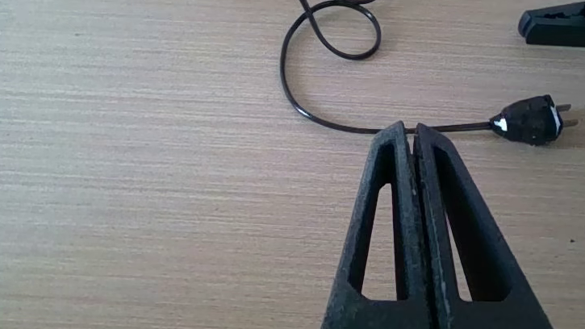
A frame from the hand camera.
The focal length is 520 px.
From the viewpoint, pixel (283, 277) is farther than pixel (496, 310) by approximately 9.3 inches.
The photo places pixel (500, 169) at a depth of 13.6 inches.
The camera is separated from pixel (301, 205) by 13.3 inches.
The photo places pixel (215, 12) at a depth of 17.3 inches.
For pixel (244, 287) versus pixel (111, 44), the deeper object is pixel (111, 44).
